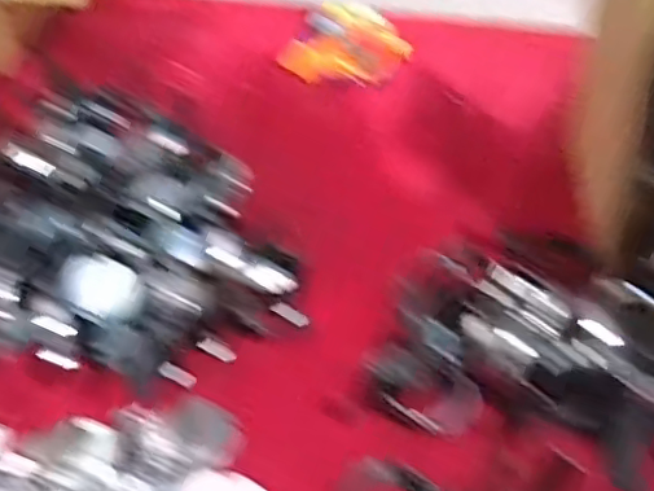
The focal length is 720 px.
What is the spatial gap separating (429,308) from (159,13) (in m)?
0.742

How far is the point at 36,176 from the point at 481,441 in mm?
526

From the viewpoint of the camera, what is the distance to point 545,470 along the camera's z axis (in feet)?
2.011

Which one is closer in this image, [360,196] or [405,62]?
[360,196]

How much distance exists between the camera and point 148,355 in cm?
66.8

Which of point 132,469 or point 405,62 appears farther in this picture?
point 405,62

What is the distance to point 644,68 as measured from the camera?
739 millimetres

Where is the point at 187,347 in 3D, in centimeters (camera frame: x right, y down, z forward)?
(-13.6, 9.8, 68.8)

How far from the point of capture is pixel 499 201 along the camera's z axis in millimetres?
973

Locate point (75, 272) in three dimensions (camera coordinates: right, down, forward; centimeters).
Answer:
(-24.5, 2.6, 68.7)

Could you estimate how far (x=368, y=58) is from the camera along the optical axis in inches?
46.31

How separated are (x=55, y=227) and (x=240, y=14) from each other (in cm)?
64.9

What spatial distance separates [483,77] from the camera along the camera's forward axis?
4.852ft

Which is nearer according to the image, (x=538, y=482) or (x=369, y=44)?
(x=538, y=482)

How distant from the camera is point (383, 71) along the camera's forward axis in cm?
116.7

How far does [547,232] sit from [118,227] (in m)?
0.521

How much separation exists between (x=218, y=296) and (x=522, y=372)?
0.297m

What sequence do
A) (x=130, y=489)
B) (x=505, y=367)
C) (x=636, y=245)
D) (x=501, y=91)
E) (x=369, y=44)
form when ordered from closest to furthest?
(x=130, y=489) < (x=505, y=367) < (x=636, y=245) < (x=369, y=44) < (x=501, y=91)

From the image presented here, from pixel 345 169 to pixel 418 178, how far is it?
0.105m

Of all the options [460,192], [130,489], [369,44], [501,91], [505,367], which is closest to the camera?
[130,489]

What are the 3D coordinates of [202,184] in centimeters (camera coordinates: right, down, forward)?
(-14.5, -7.0, 82.4)

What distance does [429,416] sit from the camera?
25.56 inches

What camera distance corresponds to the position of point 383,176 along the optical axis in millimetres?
1029
